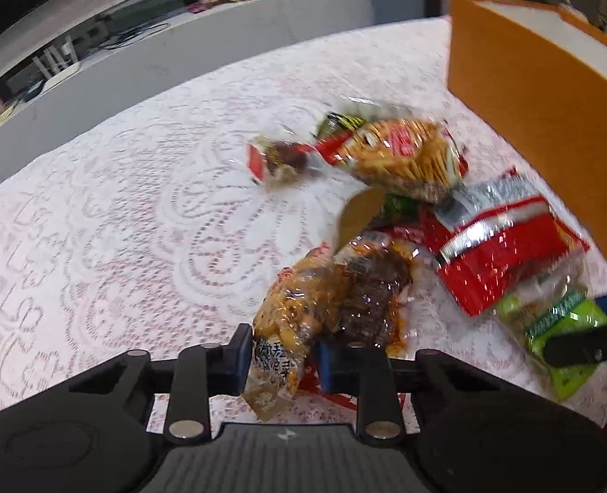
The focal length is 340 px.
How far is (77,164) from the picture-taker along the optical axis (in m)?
0.33

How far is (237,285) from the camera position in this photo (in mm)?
203

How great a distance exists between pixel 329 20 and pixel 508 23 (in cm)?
140.5

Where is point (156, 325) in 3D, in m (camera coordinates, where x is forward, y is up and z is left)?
(0.193, -0.050, 0.092)

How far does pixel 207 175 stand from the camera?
27.0 cm

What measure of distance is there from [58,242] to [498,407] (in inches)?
13.34

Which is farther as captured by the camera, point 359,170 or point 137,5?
point 137,5

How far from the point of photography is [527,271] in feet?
0.52

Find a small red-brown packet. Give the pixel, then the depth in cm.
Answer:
[279, 160], 24.6 cm

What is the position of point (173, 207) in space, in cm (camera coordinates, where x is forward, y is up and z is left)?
(25.4, 3.1, 10.4)

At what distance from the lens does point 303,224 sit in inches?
8.83

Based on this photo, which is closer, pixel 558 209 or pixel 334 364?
pixel 334 364

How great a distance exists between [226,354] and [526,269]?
16.0cm

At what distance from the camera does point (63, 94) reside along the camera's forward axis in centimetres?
104.1

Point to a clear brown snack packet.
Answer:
(302, 311)

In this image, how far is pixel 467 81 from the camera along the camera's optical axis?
294 mm

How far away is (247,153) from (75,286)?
0.18 meters

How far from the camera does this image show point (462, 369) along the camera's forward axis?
8.1 centimetres

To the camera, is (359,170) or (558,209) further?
(558,209)
